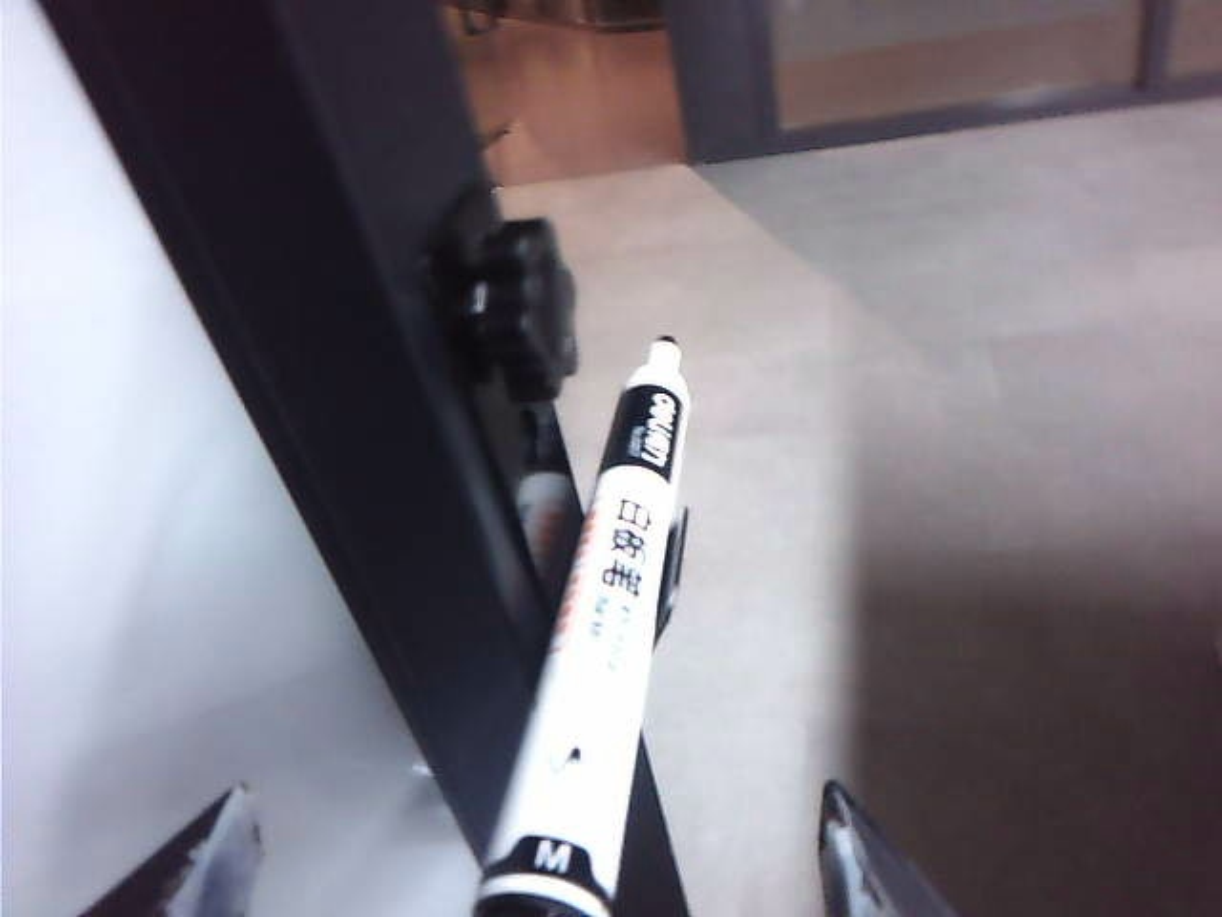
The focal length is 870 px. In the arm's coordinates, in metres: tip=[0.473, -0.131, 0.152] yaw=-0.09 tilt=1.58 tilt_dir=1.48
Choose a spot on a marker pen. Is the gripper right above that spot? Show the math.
Marker pen: at (608, 612)
Where the gripper would land: (558, 846)
Gap right in the picture ≈ 0.005 m
Gap up in the picture ≈ 0.036 m
Picture right, in the arm's axes = (cos(yaw), sin(yaw)) = (cos(-0.09), sin(-0.09)) = (0.996, -0.090)
Picture up, in the arm's axes = (-sin(yaw), cos(yaw)) = (0.090, 0.996)
Move = gap right × picture right + gap up × picture up = 0.005 × (0.996, -0.090) + 0.036 × (0.090, 0.996) = (0.008, 0.035) m
New position = tip + move = (0.473, -0.131) + (0.008, 0.035) = (0.481, -0.096) m
Length of the move = √(0.008² + 0.035²) = 0.036 m
Lined up (within 0.02 m)? 0.036 ≥ 0.02, so no
